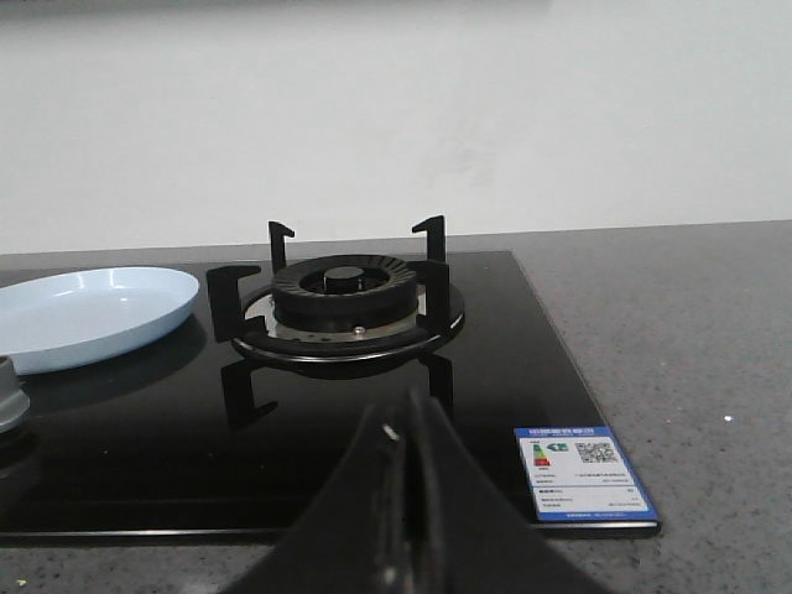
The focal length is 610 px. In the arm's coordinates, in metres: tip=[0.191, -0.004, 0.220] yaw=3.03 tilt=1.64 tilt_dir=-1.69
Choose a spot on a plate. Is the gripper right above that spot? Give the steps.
Plate: pixel (76, 318)
Where the gripper would land: below the picture
Offset right in the picture ≈ -0.262 m
Offset up in the picture ≈ 0.351 m
Picture right, in the arm's axes = (cos(yaw), sin(yaw)) = (cos(3.03), sin(3.03)) = (-0.994, 0.111)
Picture up, in the arm's axes = (-sin(yaw), cos(yaw)) = (-0.111, -0.994)
Move = offset right × picture right + offset up × picture up = -0.262 × (-0.994, 0.111) + 0.351 × (-0.111, -0.994) = (0.221, -0.378) m
Target = tip + move = (0.191, -0.004) + (0.221, -0.378) = (0.412, -0.382) m
Distance to move = √(0.221² + (-0.378)²) = 0.438 m
Lined up (within 0.02 m)? 0.438 ≥ 0.02, so no
